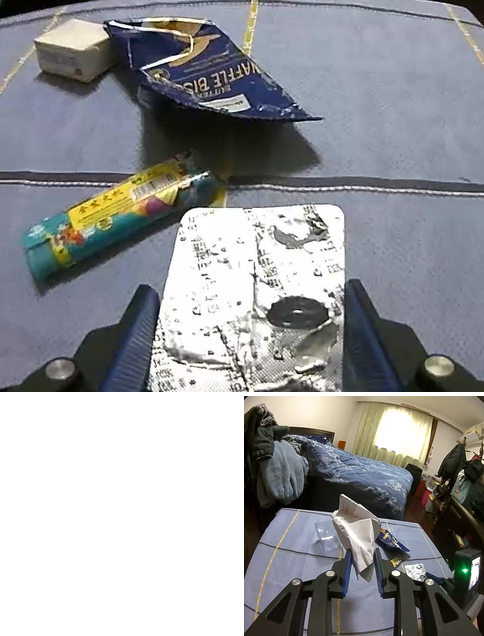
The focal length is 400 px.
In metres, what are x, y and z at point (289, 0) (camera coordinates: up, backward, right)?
(0.141, -0.260, 0.034)

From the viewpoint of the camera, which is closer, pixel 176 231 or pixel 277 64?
pixel 176 231

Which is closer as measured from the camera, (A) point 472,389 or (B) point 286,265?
(A) point 472,389

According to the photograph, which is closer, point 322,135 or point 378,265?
point 378,265

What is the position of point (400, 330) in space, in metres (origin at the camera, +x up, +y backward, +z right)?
(-0.032, -0.084, 0.037)

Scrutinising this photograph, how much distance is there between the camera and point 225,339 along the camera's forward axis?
0.109 metres

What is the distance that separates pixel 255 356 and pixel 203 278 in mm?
30

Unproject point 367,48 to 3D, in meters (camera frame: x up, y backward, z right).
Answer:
(0.090, -0.221, 0.076)

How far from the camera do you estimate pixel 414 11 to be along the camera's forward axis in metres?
0.255

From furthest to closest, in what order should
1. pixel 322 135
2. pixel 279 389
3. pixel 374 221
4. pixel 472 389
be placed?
1. pixel 322 135
2. pixel 374 221
3. pixel 279 389
4. pixel 472 389

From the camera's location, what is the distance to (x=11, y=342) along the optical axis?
12.2cm

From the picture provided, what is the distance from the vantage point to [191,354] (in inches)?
4.22

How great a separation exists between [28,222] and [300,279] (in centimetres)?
11.6

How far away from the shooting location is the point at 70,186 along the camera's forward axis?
0.163m

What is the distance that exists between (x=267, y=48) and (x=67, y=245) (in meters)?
0.157

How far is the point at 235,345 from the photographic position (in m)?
0.108

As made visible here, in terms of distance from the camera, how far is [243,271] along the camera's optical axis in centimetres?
12.3

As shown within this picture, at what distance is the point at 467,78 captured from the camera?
0.204 metres

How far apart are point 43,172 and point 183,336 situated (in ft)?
0.360

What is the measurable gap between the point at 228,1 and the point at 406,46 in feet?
0.420

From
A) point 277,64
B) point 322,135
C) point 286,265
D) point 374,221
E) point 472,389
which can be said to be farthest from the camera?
point 277,64

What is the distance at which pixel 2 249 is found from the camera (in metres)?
0.145

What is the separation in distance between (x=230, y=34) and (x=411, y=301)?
0.186m
